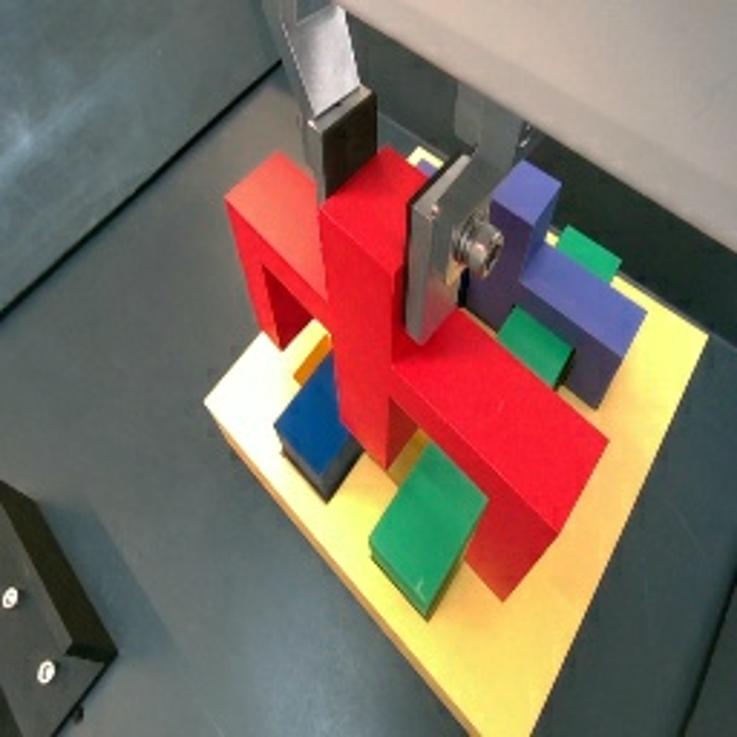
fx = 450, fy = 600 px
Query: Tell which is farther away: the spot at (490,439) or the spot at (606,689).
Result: The spot at (606,689) sits farther back.
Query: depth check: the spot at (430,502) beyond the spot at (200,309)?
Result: No
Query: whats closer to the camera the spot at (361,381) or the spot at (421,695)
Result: Closer: the spot at (361,381)
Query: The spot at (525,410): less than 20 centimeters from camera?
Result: Yes
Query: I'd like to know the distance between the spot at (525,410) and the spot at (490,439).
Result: Somewhere around 1.5 centimeters.
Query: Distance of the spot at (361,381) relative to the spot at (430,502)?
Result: I'd say 7.5 centimeters.
